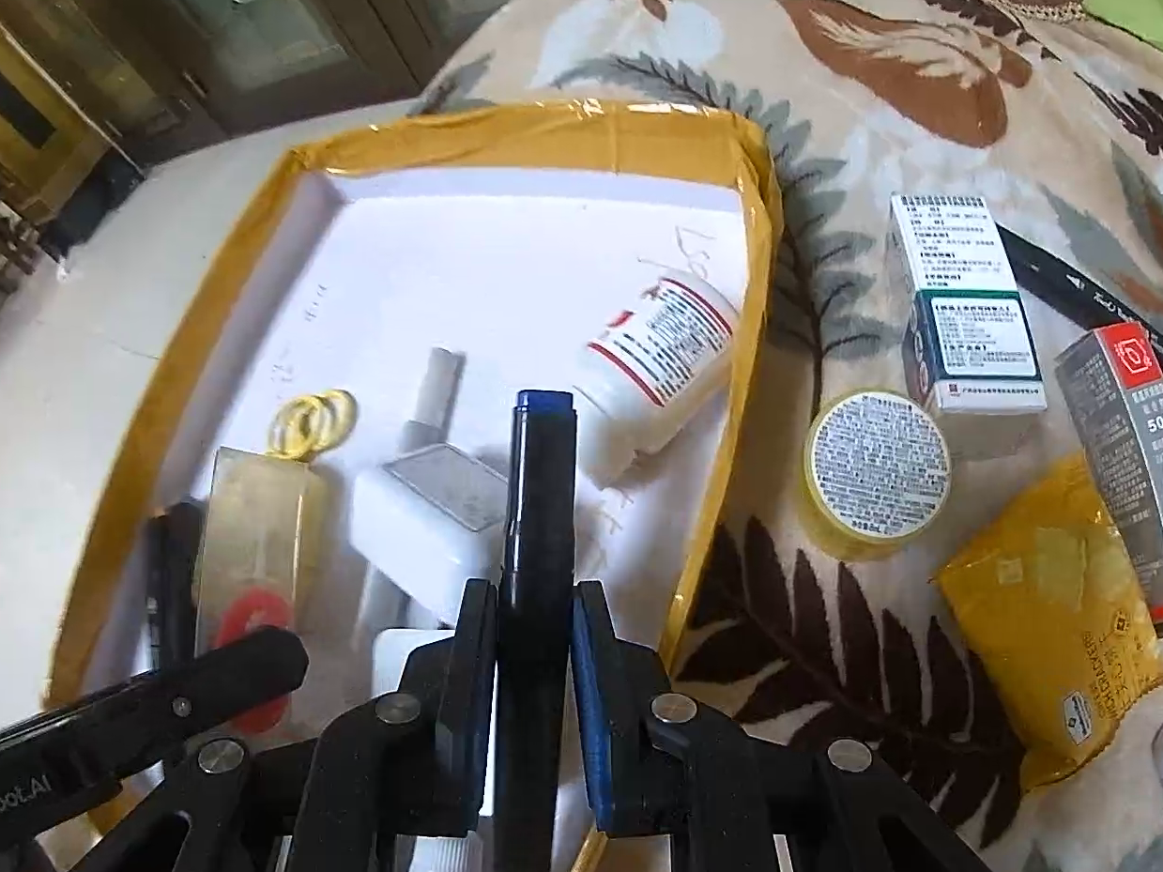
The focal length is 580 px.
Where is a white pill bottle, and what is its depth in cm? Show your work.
Pixel: (658, 363)
Edge pixels: (602, 332), (687, 419)
Size in pixels = sqrt((687 - 602)**2 + (419 - 332)**2) = 122 px
Real size ~ 3.2 cm
Depth = focal length * real size / size in pixels = 580 * 3.2 / 122 = 15.2 cm
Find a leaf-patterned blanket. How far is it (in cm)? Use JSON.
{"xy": [882, 80], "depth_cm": 17.8}
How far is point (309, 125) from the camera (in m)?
1.342
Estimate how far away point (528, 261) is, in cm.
21.2
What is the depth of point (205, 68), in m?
1.223
